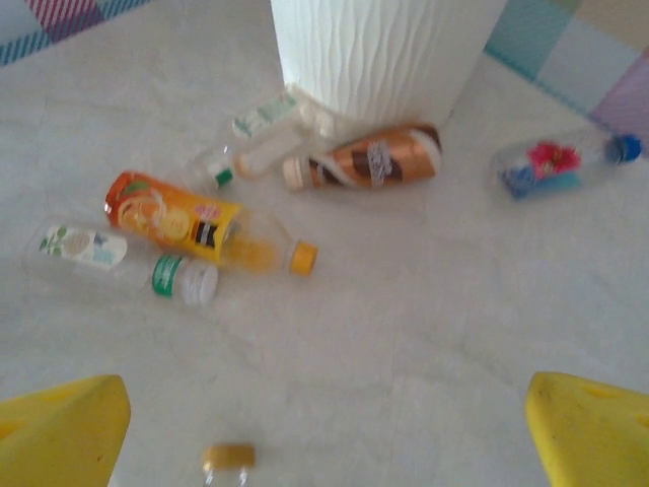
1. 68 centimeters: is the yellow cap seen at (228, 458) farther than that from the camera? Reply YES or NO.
NO.
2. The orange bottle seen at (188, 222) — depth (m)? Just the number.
0.358
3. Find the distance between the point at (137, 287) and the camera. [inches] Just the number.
15.4
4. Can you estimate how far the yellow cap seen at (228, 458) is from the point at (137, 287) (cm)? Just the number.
18.6
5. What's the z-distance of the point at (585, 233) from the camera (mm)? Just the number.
426
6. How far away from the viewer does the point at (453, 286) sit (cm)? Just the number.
39.6
